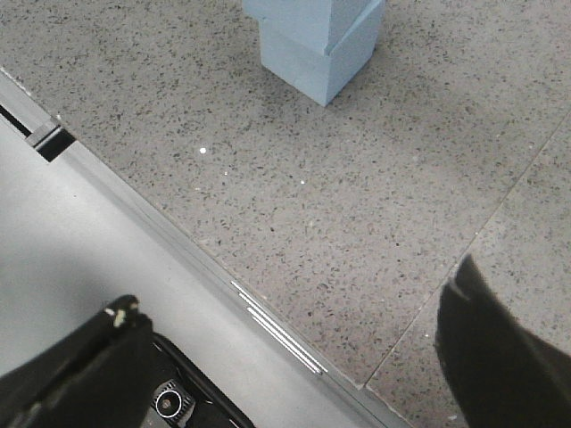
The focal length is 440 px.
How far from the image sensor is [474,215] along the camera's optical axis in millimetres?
289

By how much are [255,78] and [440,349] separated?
258mm

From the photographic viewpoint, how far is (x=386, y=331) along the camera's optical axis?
263 mm

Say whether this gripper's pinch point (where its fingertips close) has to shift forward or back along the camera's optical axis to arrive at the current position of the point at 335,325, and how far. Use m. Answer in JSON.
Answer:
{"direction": "forward", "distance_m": 0.147}

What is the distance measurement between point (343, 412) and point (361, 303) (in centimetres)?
92.4

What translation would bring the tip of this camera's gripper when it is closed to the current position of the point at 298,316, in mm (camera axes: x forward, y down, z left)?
(149, 36, -7)

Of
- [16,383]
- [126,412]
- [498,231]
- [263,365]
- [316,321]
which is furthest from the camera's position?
[263,365]

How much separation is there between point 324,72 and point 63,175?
1.212 m

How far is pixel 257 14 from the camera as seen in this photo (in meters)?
0.271

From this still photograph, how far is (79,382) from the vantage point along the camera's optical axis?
8.2 centimetres

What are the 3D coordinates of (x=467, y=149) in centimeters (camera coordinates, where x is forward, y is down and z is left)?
(30.7, -3.8, -12.8)

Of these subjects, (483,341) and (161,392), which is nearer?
(483,341)

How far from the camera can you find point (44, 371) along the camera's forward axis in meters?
0.078

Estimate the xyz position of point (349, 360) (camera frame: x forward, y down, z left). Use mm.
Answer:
(257, 91, -39)

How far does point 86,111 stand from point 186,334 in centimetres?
92.0

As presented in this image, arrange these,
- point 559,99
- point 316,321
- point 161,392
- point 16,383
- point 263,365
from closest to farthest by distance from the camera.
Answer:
point 16,383 → point 316,321 → point 559,99 → point 161,392 → point 263,365

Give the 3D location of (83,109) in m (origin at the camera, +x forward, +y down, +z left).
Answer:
(0.319, -0.068, 0.143)

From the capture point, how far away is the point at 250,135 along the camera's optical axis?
0.311 meters

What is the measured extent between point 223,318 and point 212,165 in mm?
917

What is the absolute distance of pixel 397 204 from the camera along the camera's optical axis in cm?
29.2

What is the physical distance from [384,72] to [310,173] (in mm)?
101

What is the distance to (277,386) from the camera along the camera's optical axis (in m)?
1.091

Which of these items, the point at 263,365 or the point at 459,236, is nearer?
the point at 459,236

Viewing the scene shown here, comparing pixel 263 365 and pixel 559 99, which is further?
pixel 263 365

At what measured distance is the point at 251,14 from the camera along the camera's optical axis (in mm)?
273

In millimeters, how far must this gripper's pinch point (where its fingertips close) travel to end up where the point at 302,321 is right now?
153

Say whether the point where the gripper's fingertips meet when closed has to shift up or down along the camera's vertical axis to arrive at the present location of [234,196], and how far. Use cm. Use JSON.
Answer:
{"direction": "up", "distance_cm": 3.7}
